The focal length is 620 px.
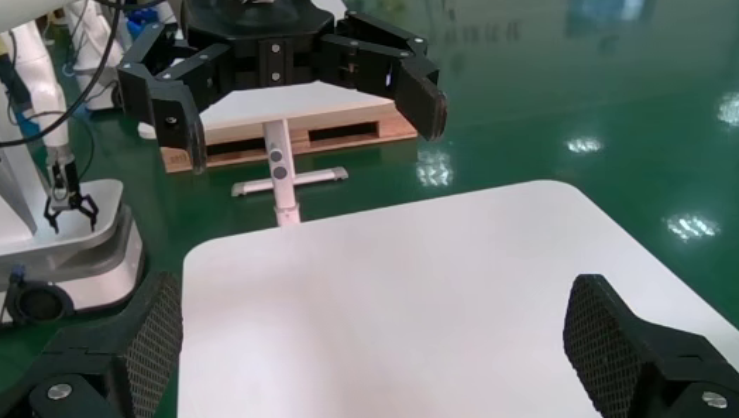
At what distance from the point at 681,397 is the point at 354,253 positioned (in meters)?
0.711

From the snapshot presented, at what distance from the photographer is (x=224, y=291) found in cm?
74.2

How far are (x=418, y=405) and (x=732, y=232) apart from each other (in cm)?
193.8

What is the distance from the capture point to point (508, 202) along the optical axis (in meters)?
0.918

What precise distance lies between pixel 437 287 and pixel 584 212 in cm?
27.9

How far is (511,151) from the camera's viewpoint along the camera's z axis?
270.7cm

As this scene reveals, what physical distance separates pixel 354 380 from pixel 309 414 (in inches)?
2.42

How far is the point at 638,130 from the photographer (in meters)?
2.805

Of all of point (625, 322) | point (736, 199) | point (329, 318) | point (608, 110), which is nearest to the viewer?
point (625, 322)

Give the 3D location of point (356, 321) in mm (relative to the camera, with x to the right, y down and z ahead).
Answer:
(-16, 127, 689)

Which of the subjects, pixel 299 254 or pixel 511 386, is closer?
pixel 511 386

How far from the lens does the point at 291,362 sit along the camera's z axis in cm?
63.3

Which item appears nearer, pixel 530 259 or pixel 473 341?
pixel 473 341

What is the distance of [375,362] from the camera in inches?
24.85

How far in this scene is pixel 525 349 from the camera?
644 mm

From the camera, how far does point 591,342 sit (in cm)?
13.9

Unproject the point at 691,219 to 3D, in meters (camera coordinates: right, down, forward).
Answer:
(1.123, 0.040, 2.196)

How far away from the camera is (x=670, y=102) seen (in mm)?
3027

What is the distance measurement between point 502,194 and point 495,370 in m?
0.380

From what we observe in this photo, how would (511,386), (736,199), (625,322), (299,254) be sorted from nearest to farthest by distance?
(625,322)
(511,386)
(299,254)
(736,199)

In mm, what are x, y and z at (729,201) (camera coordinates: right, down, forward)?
(1307, -25, 2293)

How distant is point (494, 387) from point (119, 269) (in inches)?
72.71

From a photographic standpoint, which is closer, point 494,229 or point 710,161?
point 494,229
